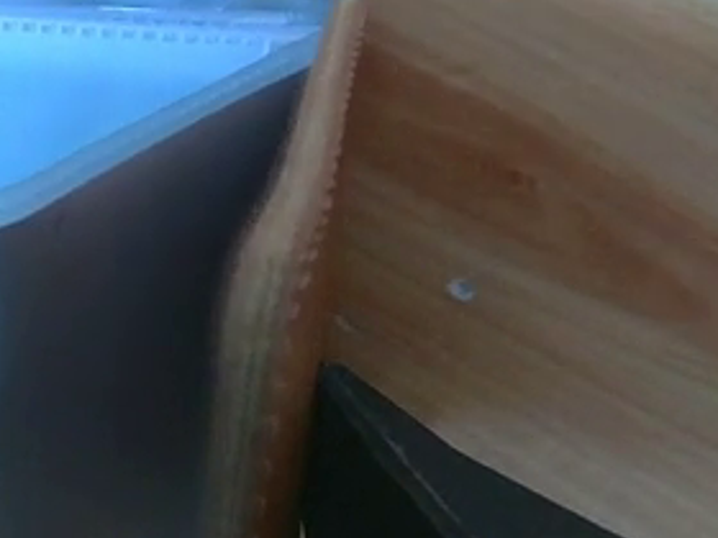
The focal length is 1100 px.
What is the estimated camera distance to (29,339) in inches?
3.89

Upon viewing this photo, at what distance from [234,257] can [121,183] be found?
1.8 cm

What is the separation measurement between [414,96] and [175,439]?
5.0 centimetres

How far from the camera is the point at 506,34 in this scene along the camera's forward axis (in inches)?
5.17

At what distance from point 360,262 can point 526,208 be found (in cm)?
2.2

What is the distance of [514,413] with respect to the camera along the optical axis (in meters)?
0.147

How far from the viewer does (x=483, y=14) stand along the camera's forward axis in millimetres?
131

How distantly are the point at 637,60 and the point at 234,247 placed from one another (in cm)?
4.8

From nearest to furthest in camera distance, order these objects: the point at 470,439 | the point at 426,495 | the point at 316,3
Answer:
the point at 426,495 → the point at 316,3 → the point at 470,439

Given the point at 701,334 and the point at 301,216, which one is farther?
the point at 701,334

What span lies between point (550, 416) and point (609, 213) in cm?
2.7

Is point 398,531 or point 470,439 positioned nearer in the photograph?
point 398,531

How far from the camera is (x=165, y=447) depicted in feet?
0.394

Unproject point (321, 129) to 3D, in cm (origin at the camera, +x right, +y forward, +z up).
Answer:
(-0.4, 11.5, 1.4)

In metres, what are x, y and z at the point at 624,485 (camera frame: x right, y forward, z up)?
(0.031, 0.145, -0.026)

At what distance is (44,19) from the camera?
4.41 inches

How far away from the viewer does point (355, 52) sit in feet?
0.440

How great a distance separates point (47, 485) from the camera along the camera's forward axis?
0.108 meters

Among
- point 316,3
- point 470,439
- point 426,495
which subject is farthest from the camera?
point 470,439

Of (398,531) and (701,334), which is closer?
(398,531)

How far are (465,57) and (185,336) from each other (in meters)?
0.047

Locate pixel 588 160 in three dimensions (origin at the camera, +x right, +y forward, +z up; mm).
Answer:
(25, 133, 12)

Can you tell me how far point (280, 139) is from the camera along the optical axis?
0.116 m
